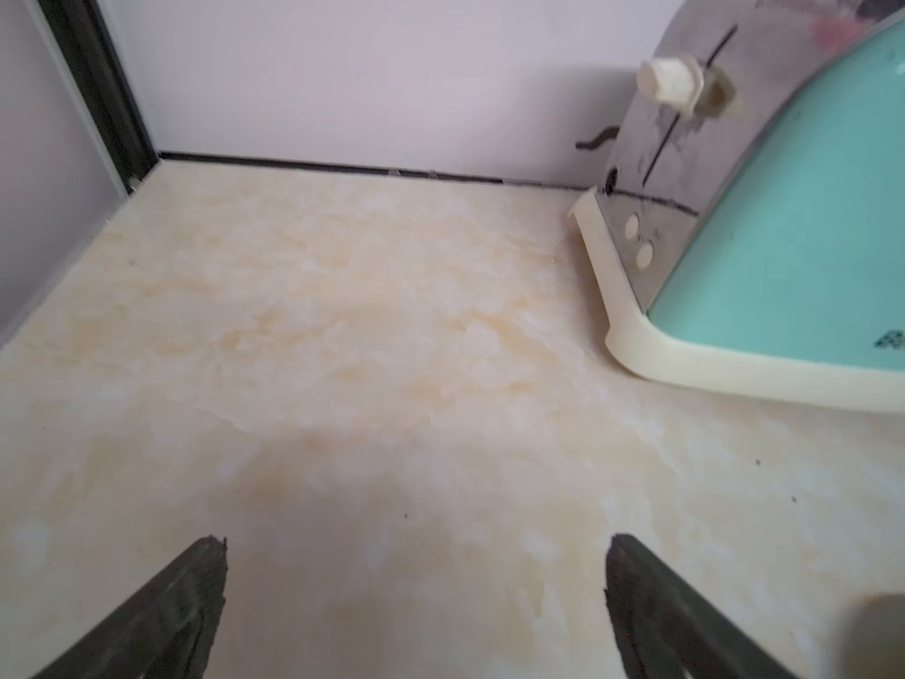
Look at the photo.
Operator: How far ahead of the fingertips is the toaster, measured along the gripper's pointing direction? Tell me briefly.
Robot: 11.4cm in the pointing direction.
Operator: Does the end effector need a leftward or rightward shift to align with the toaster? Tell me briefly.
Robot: Going by the photo, right.
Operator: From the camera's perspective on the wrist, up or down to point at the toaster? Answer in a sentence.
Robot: Nudge it up.
